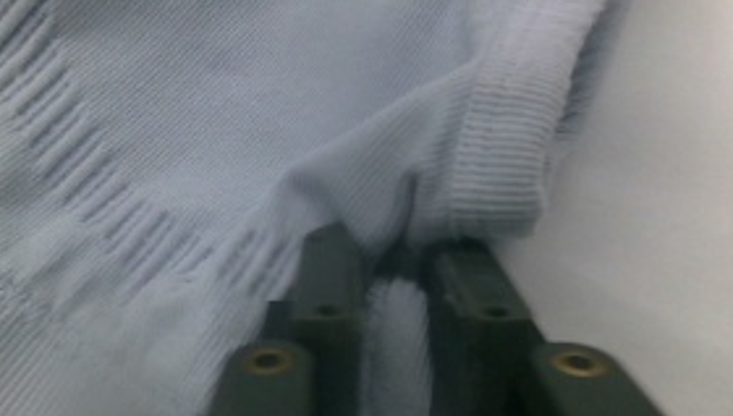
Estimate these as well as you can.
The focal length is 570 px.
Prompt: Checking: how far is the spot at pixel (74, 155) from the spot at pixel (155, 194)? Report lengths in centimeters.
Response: Around 3 cm.

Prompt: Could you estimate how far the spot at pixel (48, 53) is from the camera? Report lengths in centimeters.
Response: Around 16 cm.

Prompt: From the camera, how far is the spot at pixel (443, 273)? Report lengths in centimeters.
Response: Around 9 cm.

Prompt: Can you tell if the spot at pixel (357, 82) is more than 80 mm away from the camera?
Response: Yep.

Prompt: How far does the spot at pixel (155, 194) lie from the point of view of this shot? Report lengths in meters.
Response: Around 0.14 m.

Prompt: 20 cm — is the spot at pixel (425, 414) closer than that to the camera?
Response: Yep.

